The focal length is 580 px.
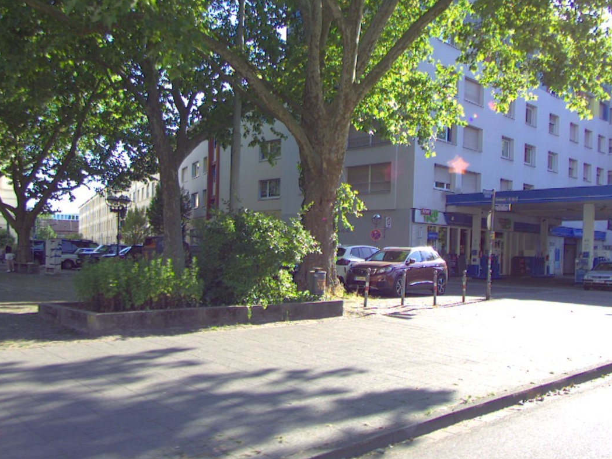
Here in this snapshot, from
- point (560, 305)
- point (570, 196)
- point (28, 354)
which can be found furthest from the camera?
point (570, 196)

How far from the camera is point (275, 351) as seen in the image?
25.3 ft

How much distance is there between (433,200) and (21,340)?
1161 inches

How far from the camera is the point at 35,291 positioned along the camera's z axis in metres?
14.0

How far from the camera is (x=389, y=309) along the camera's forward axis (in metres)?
13.4

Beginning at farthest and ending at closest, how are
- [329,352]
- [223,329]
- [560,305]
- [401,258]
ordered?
1. [401,258]
2. [560,305]
3. [223,329]
4. [329,352]

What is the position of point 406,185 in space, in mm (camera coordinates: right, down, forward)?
(5625, -2341, 33639)

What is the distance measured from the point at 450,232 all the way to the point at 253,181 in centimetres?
1554

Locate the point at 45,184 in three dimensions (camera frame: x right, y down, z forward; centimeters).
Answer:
(-1566, -264, 3358)

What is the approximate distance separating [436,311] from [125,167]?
25.9 meters

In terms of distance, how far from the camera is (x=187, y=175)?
184 feet

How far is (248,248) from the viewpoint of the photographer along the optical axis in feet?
36.0

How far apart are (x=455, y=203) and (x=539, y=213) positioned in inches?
464

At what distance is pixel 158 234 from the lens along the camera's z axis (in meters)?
23.4

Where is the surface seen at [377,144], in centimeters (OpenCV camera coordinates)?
(411, -480, 3496)

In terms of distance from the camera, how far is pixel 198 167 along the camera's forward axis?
52.6m

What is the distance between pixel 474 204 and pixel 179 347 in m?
31.4

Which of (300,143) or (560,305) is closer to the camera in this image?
(300,143)

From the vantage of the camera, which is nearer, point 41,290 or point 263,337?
point 263,337

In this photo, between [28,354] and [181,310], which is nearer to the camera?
[28,354]

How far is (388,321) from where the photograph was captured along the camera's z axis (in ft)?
37.5

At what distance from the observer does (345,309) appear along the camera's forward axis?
12.8m

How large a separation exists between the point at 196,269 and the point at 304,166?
20.3 feet
